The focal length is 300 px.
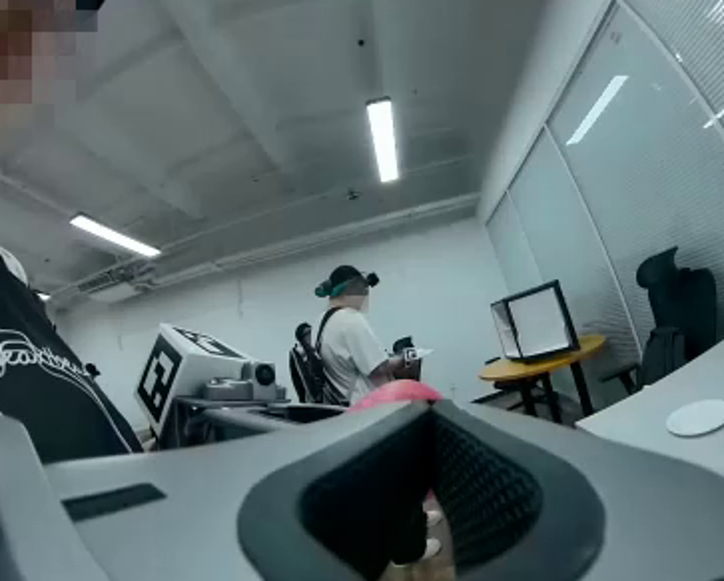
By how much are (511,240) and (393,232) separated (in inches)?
73.42

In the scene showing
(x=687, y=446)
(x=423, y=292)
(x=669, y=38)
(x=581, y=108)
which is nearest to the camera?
(x=687, y=446)

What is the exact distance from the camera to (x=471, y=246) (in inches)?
166.80

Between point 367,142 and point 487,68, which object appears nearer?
point 487,68

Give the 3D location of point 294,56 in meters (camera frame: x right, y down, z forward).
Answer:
(-0.782, -2.225, 2.508)

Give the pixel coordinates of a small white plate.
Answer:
[699, 418]

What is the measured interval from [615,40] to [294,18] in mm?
2546

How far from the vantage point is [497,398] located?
3.326 meters

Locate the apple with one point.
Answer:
(387, 396)

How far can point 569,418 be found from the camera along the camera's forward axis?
7.326 feet

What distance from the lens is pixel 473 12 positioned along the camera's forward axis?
199.1 cm

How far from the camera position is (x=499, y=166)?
2958 millimetres

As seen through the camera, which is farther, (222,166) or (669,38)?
(222,166)

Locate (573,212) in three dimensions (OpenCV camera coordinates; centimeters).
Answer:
(159.7, -58.4, 187.3)

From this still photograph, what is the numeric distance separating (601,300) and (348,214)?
374.2 cm

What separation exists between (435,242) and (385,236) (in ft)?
2.555

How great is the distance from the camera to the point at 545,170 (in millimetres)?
2083

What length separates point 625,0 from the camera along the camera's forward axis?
69.6cm

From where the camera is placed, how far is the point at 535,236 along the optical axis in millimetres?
2632
